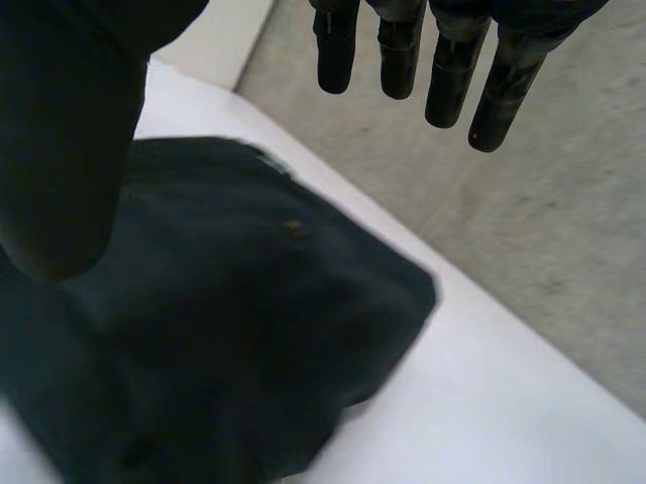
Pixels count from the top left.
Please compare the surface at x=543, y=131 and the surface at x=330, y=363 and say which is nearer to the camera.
The surface at x=330, y=363 is nearer.

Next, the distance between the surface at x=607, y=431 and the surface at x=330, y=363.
Just about 415 millimetres.

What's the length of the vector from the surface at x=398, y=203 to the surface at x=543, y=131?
256 millimetres or so.

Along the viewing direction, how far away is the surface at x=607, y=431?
About 433 millimetres from the camera.

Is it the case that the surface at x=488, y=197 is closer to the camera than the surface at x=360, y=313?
no

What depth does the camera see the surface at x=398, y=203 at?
732 millimetres or so.

